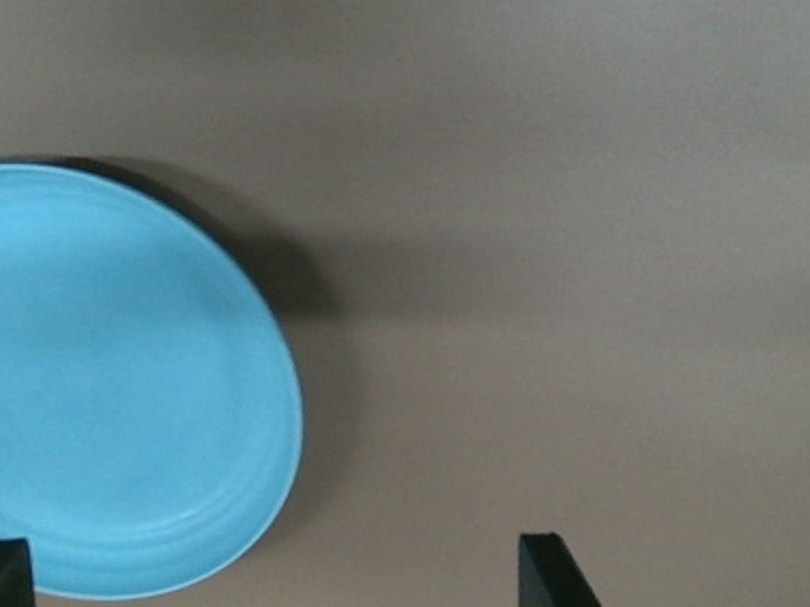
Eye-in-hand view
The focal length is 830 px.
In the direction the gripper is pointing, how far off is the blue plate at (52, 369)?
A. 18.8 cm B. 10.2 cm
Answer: A. 18.8 cm
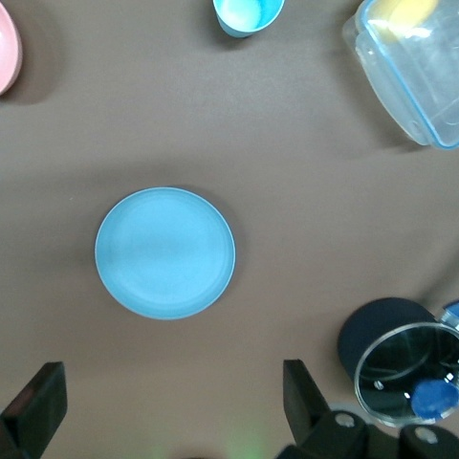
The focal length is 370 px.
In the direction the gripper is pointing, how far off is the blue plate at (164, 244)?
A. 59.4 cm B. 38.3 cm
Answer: B. 38.3 cm
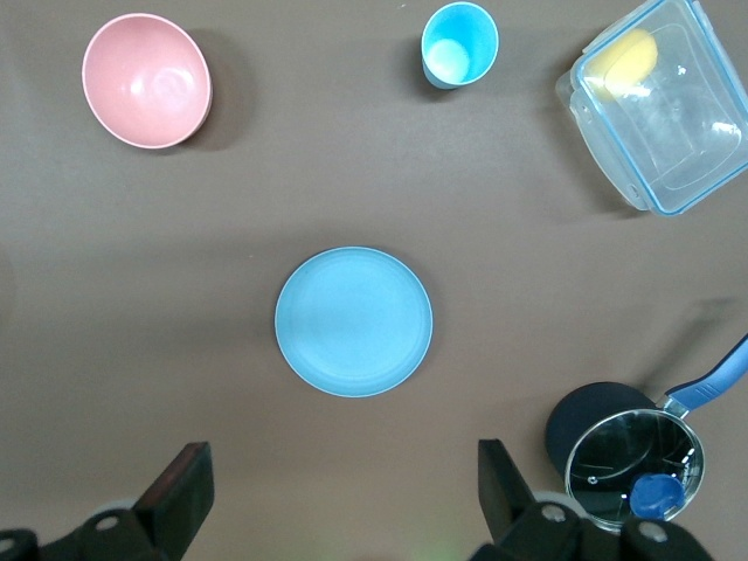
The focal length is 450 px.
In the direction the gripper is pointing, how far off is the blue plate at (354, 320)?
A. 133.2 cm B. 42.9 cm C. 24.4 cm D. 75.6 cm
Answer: B. 42.9 cm
